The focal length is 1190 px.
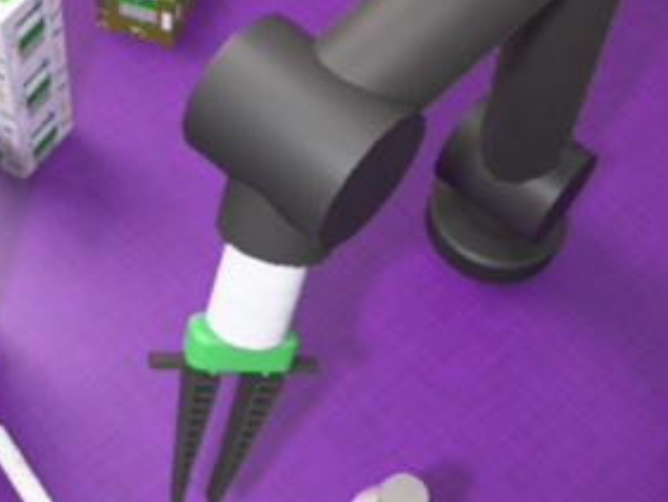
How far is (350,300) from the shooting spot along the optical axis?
1017mm

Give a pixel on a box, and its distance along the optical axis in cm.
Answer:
(1,51), 90.2 cm

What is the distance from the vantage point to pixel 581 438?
3.195 feet

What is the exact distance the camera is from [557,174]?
0.94 m

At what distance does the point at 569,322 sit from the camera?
1030 mm

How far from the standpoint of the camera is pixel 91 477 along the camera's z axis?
2.998 ft

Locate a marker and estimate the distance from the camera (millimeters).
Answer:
(27, 486), 889 millimeters

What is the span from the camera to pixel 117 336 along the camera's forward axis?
3.202ft

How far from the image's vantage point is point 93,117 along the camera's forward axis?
108.8cm

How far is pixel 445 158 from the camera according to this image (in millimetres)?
974
